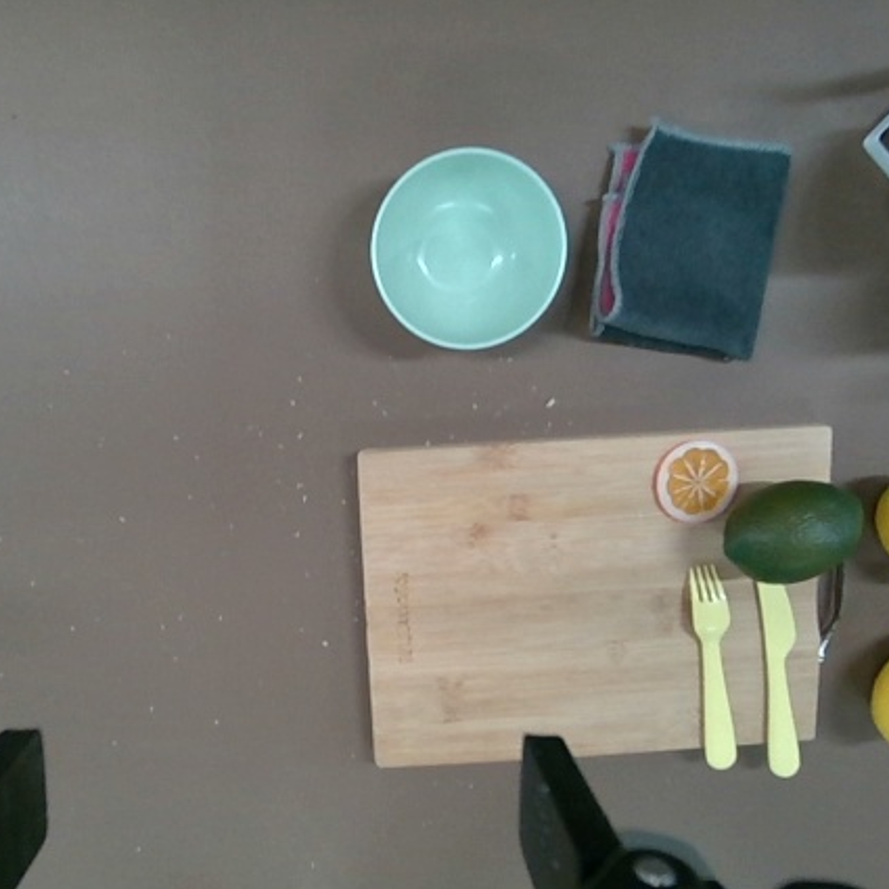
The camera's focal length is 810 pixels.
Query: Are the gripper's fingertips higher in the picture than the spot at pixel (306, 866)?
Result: Yes.
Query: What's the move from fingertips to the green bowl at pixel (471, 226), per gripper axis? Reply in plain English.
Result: Travel 9.7 centimetres right, 16.8 centimetres up and 38.3 centimetres forward.
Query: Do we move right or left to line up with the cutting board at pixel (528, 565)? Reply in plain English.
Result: From what I can see, right.
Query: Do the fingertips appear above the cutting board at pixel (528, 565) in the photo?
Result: No.
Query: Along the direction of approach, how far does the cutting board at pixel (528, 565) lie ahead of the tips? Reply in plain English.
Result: 40.2 centimetres ahead.
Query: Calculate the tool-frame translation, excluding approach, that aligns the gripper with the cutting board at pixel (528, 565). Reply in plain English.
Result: To line the gripper up with the cutting board at pixel (528, 565) in its own frame, it should move 14.4 centimetres right and 6.2 centimetres down.
